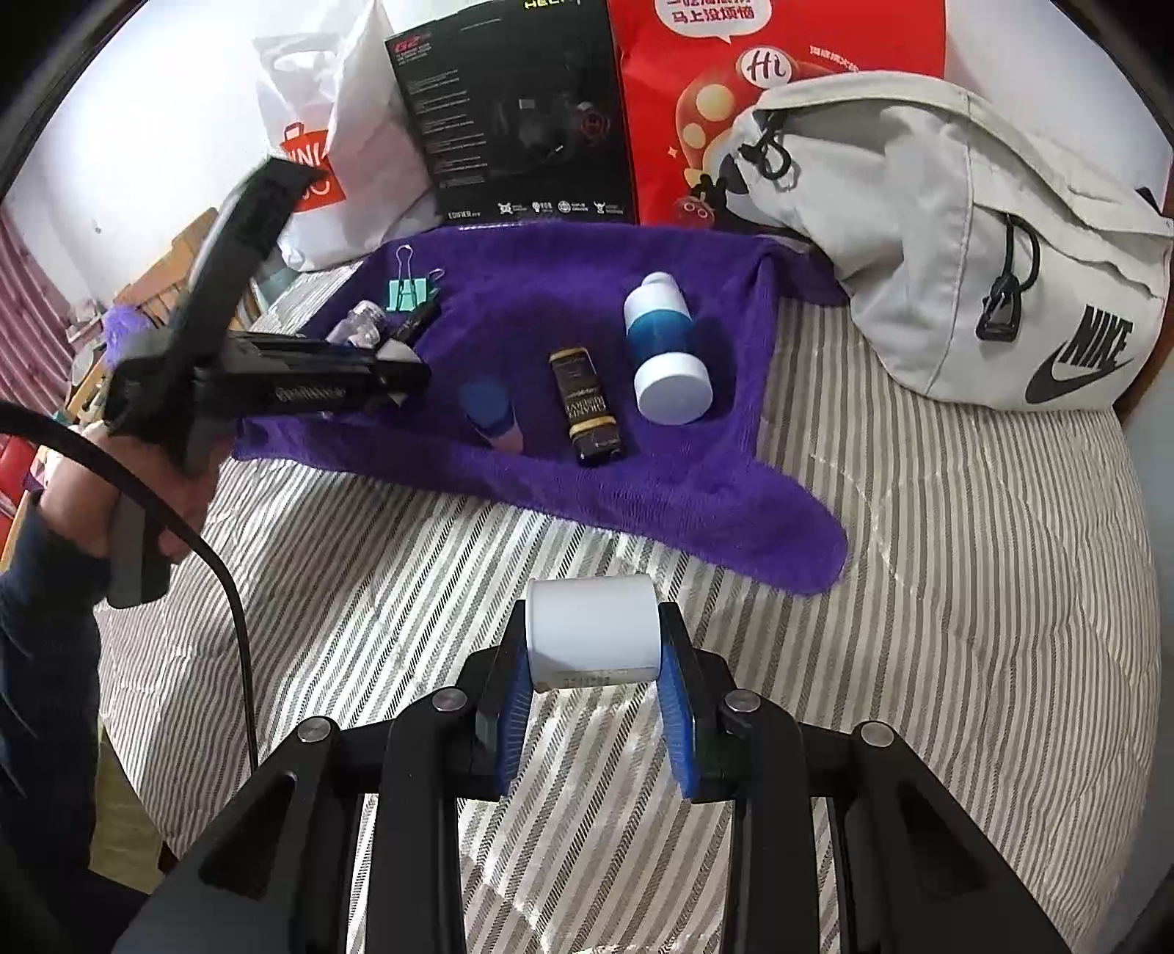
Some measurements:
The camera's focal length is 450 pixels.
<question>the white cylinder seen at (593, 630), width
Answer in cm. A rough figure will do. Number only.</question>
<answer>3</answer>
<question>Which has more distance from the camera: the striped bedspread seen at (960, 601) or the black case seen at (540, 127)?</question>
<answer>black case</answer>
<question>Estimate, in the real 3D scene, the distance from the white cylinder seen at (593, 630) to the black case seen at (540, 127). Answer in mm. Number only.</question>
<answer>387</answer>
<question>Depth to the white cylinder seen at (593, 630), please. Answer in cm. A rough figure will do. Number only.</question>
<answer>10</answer>
